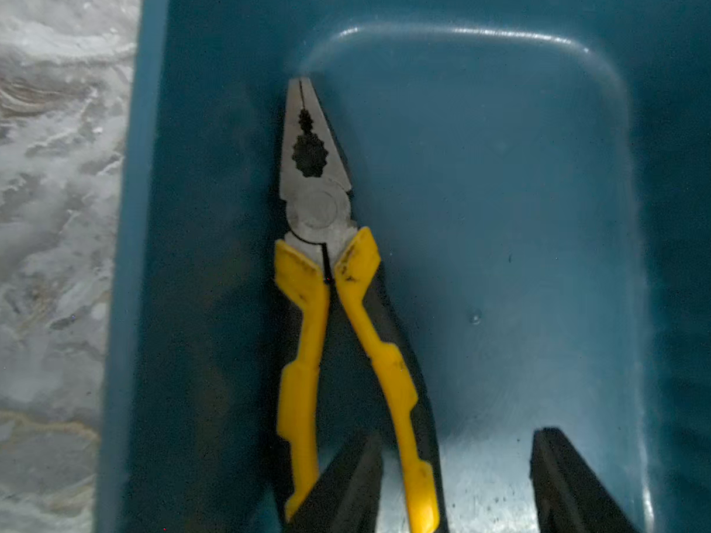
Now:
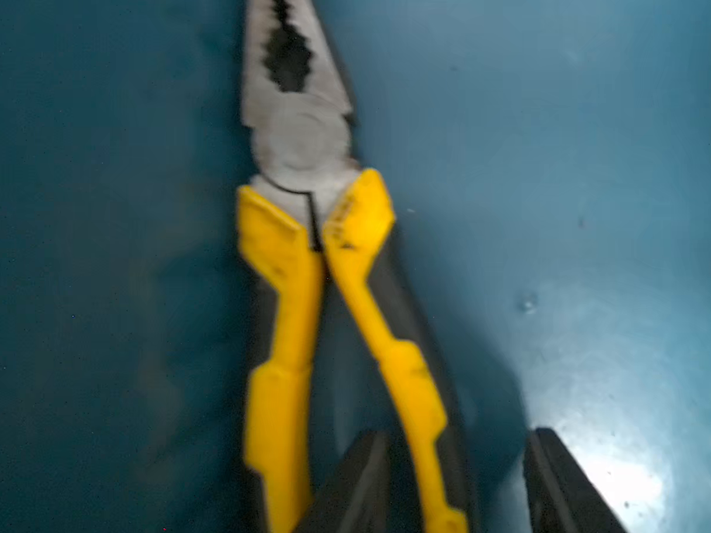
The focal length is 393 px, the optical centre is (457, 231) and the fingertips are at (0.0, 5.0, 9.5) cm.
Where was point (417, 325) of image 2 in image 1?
[397, 332]
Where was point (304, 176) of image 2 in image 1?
[320, 233]
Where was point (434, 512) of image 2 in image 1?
[410, 463]
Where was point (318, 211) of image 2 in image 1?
[330, 256]
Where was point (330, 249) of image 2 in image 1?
[338, 281]
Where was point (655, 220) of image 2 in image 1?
[559, 254]
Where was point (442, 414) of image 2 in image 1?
[415, 394]
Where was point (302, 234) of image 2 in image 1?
[319, 271]
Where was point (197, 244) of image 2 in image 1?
[244, 280]
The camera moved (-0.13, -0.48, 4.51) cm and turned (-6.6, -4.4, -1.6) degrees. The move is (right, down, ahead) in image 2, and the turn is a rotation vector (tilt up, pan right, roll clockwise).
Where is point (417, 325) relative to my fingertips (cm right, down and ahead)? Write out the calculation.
In image 1: (397, 332)
Lens distortion: small, but non-square pixels can throw off triangulation
Depth ≈ 8.7 cm
Right of the camera = (x - centre x) · depth / focal length = (417 - 457) · 8.7 / 393 = -0.9 cm
Down from the camera = (y - centre y) · depth / focal length = (325 - 231) · 8.7 / 393 = 2.1 cm
From the fingertips = (right, down, depth) - fingertips = (-0.9, 2.1, 8.7) - (0.0, 5.0, 9.5) = (-0.9, -2.9, -0.8) cm
If I closed now, would that point be between the fingertips? no
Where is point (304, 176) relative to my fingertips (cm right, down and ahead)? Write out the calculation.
In image 1: (320, 233)
Lens distortion: small
Without the rotation = (320, 233) rotated by (6.6, 4.4, 1.6) degrees = (353, 185)
Shift in x = 353 - 304 = 49 px
Pixels from centre = 353 - 457 = -104 px
Depth = (focal length · move right - pixels from centre · move ahead) / shift = (393 · (-0.13) - (-104) · 4.51) / 49 = (-51.09 - (-469.04)) / 49 = 417.95 / 49 = 8.5 cm
Right of the camera = (x - centre x) · depth / focal length = (304 - 457) · 8.5 / 393 = -3.3 cm
Down from the camera = (y - centre y) · depth / focal length = (176 - 231) · 8.5 / 393 = -1.2 cm
From the fingertips = (right, down, depth) - fingertips = (-3.3, -1.2, 8.5) - (0.0, 5.0, 9.5) = (-3.3, -6.2, -1.0) cm
If I closed now, would that point be between the fingertips? no
